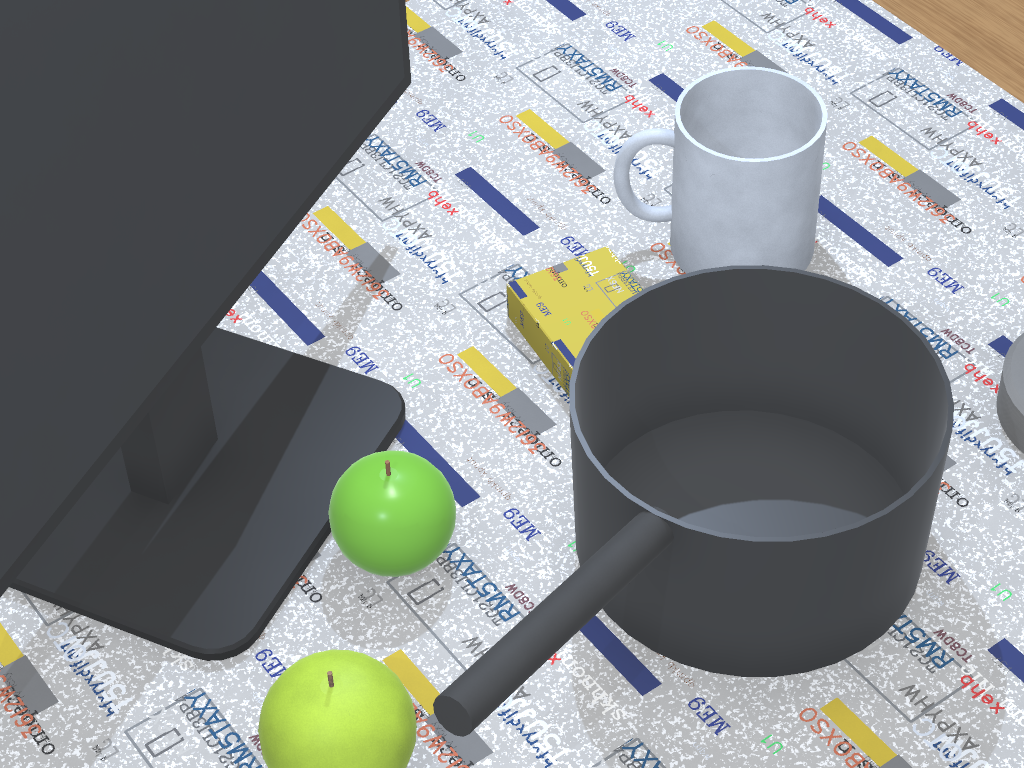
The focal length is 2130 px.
Which is nearer to the camera, would you say: the monitor at column 140, row 273 or the mug at column 736, row 191?
A) the mug B) the monitor

B) the monitor

Range to the pot at column 745, row 453?
A) 266 cm B) 27 cm C) 57 cm D) 123 cm

D) 123 cm

which of point column 647, row 95 and point column 388, row 729 does the camera see from farther away
A) point column 647, row 95 B) point column 388, row 729

A) point column 647, row 95

Quick one: depth of point column 178, row 534?
A) 70 cm B) 203 cm C) 120 cm

C) 120 cm

Please report the distance between the lens and point column 201, row 495.
A) 87 cm B) 121 cm C) 170 cm

B) 121 cm

depth of point column 720, row 6
A) 325 cm B) 1438 cm C) 683 cm D) 154 cm

D) 154 cm

Between the mug at column 736, row 191 and the pot at column 745, row 453, what's the distance?
A) 16 cm B) 27 cm

A) 16 cm

